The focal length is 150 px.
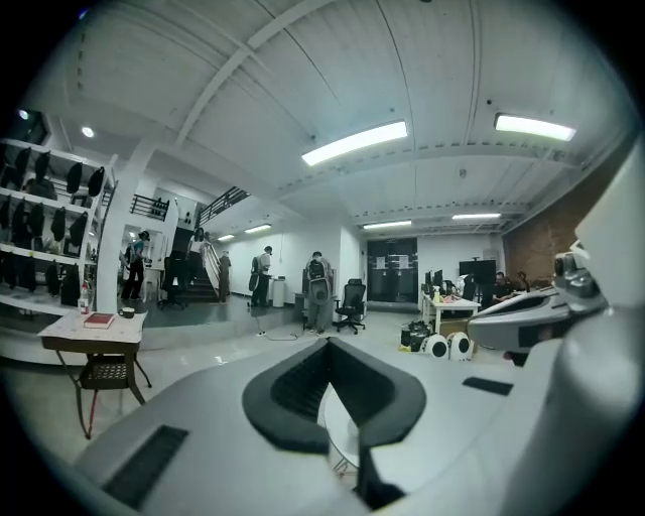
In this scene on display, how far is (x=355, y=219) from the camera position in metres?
4.076

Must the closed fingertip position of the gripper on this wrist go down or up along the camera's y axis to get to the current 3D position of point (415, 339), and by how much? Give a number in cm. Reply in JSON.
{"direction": "down", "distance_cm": 99.2}

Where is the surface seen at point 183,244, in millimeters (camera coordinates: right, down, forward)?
(-5908, -679, 5058)

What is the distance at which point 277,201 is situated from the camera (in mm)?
2950

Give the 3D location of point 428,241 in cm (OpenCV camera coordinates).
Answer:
(338.6, -62.3, 438.2)

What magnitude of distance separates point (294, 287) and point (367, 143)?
3317 millimetres

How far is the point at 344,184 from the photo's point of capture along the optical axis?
268.9 cm

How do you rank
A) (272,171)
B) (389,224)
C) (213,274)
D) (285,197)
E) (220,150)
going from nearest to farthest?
(220,150), (272,171), (285,197), (389,224), (213,274)

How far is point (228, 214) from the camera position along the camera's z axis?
401.4 cm

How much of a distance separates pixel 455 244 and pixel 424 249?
1.017 m

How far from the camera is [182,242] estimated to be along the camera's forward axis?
5.061 m

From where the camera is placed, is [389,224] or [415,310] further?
[415,310]

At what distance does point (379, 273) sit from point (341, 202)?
2890 millimetres

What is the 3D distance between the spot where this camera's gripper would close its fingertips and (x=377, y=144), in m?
2.353

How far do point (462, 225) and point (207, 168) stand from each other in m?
6.169

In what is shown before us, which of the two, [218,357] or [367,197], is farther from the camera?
[367,197]

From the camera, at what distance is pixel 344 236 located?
11.964 ft

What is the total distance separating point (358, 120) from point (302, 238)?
2900mm

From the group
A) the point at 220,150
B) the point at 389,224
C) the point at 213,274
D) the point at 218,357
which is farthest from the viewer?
the point at 213,274

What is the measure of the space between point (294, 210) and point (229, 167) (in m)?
1.659

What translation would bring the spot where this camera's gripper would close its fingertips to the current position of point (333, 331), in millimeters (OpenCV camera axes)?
(162, 1362, 2779)

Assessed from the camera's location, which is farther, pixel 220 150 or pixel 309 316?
pixel 309 316

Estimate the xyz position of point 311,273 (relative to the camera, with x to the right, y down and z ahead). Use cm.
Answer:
(-23.7, 24.7, 283.6)

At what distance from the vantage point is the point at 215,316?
87.11 inches

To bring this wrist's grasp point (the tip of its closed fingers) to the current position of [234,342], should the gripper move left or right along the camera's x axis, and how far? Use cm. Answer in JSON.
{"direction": "left", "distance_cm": 137.5}

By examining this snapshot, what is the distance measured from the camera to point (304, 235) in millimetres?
3882

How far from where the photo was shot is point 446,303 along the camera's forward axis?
1644mm
